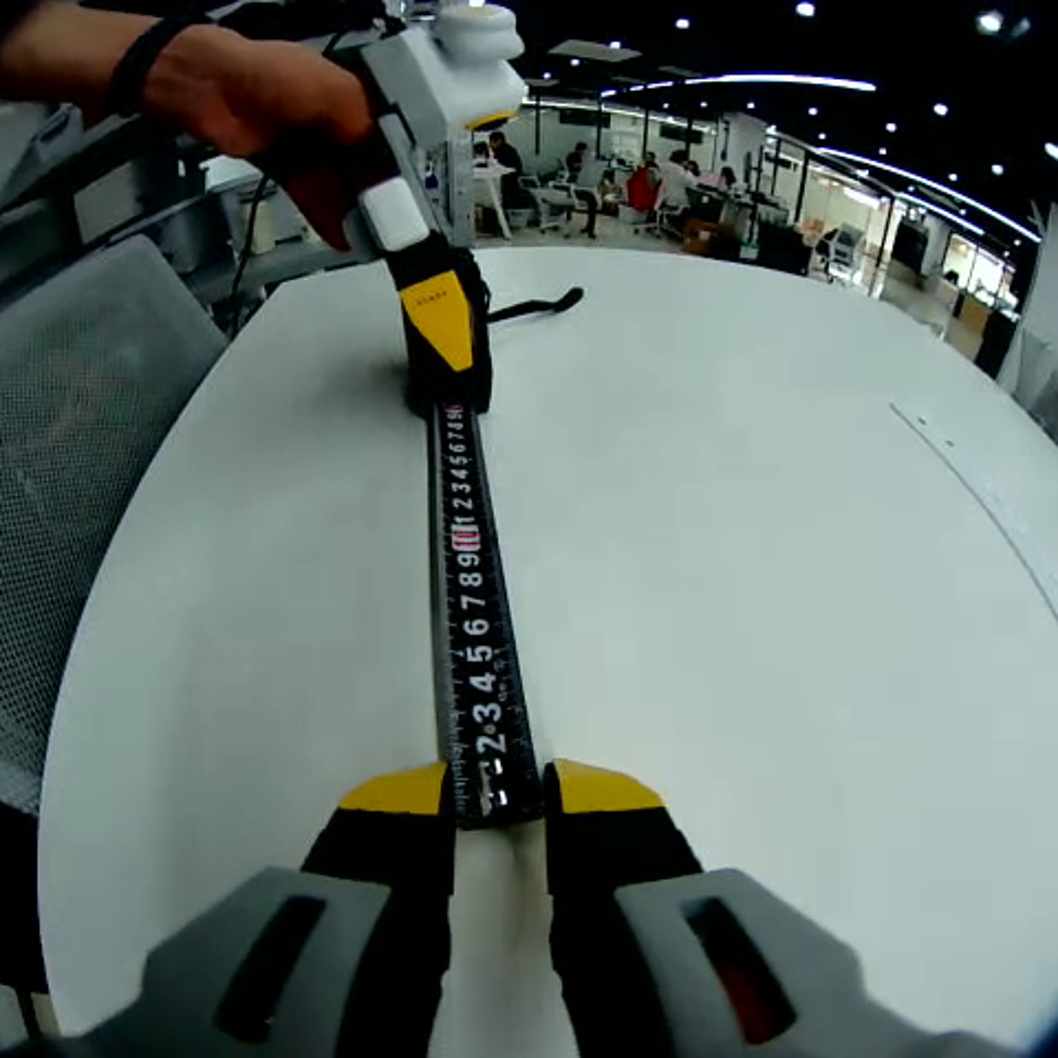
I'm wondering whether the black tape measure at (494, 772) is less wide than 0.051 m.
(a) No (b) Yes
b
